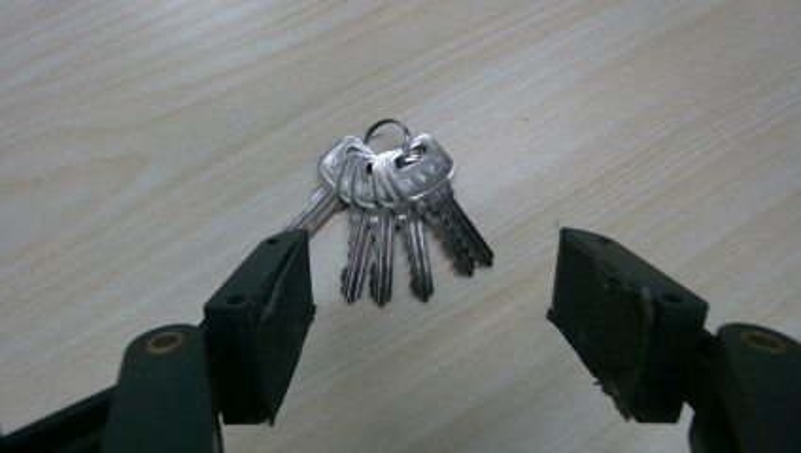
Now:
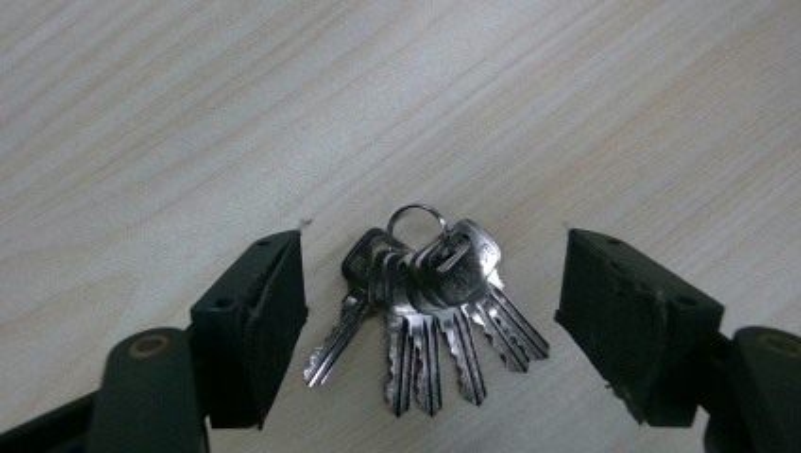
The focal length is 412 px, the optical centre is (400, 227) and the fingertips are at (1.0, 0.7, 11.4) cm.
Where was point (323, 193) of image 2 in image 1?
[311, 113]
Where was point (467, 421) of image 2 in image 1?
[412, 316]
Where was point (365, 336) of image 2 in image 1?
[332, 227]
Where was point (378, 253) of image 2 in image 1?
[350, 156]
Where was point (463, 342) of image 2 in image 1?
[415, 238]
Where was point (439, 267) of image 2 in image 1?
[400, 168]
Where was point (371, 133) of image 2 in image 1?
[359, 72]
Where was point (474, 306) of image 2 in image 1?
[427, 206]
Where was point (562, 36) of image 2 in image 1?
[530, 21]
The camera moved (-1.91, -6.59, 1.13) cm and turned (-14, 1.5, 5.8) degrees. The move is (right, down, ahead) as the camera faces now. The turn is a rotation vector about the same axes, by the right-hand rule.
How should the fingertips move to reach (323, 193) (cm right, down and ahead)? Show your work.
Match in image 1: (311, 113)
Lens distortion: small
With the camera's turn undone = (311, 113) rotated by (14, -1.5, -5.8) degrees = (272, 5)
Disparity in y = 5 - 193 = -188 px
Pixels from centre = 5 - 227 = -222 px
Depth = (focal length * move down - pixels from centre * move ahead) / disparity = (412 * (-6.59) - (-222) * 1.13) / (-188) = (-2715.08 - (-250.86)) / (-188) = -2464.22 / (-188) = 13.1 cm
Right of the camera = (x - centre x) * depth / focal length = (323 - 400) * 13.1 / 412 = -2.4 cm
Down from the camera = (y - centre y) * depth / focal length = (193 - 227) * 13.1 / 412 = -1.1 cm
From the fingertips = (right, down, depth) - fingertips = (-2.4, -1.1, 13.1) - (1.0, 0.7, 11.4) = (-3.4, -1.8, 1.7) cm
Would the fingertips close on that exact spot? no
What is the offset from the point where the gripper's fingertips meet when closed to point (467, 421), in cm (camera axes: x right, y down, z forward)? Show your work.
Match in image 1: (412, 316)
Lens distortion: small
With the camera's turn undone = (412, 316) rotated by (14, -1.5, -5.8) degrees = (405, 213)
Disparity in y = 213 - 421 = -208 px
Pixels from centre = 213 - 227 = -14 px
Depth = (focal length * move down - pixels from centre * move ahead) / disparity = (412 * (-6.59) - (-14) * 1.13) / (-208) = (-2715.08 - (-15.82)) / (-208) = -2699.26 / (-208) = 13.0 cm
Right of the camera = (x - centre x) * depth / focal length = (467 - 400) * 13.0 / 412 = 2.1 cm
Down from the camera = (y - centre y) * depth / focal length = (421 - 227) * 13.0 / 412 = 6.1 cm
From the fingertips = (right, down, depth) - fingertips = (2.1, 6.1, 13.0) - (1.0, 0.7, 11.4) = (1.1, 5.4, 1.6) cm
Would the fingertips close on that exact spot? no
